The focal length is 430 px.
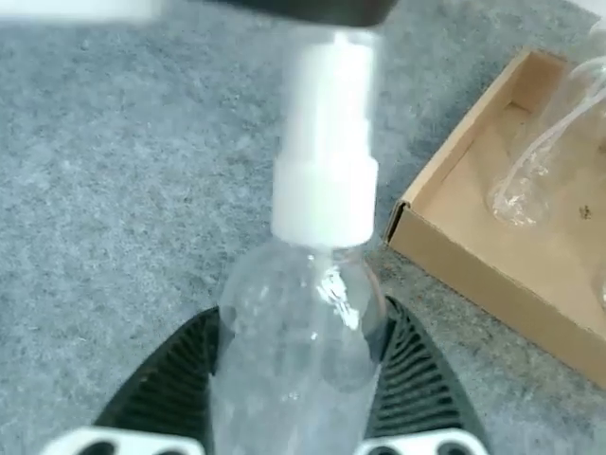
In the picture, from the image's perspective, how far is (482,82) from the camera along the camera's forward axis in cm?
30.0

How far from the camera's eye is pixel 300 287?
0.10m

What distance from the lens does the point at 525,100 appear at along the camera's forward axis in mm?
280

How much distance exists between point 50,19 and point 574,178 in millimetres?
375

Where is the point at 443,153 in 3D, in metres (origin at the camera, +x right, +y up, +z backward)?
(0.065, 0.037, -0.214)

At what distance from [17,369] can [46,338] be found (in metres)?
0.02

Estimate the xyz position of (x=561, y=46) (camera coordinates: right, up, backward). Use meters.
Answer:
(0.189, 0.137, -0.325)

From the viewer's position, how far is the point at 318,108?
0.306 ft

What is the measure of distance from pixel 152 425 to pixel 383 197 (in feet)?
0.62

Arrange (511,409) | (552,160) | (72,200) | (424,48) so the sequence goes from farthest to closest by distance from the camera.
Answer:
1. (424,48)
2. (552,160)
3. (72,200)
4. (511,409)

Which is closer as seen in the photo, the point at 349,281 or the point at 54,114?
the point at 349,281

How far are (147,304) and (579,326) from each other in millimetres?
192

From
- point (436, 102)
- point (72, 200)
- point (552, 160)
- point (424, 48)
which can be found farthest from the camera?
point (424, 48)

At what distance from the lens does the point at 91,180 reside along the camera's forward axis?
0.24 m

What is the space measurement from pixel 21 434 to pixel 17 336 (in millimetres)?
44

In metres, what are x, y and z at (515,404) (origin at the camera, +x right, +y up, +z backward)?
(0.090, -0.079, -0.192)

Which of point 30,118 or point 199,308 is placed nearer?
point 199,308

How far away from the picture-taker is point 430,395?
0.279 ft

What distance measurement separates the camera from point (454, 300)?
0.22 m

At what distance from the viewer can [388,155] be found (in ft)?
0.86

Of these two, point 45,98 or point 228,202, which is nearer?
point 228,202

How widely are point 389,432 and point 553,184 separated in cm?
22.3

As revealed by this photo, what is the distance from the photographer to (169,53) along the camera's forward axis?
30.0 centimetres
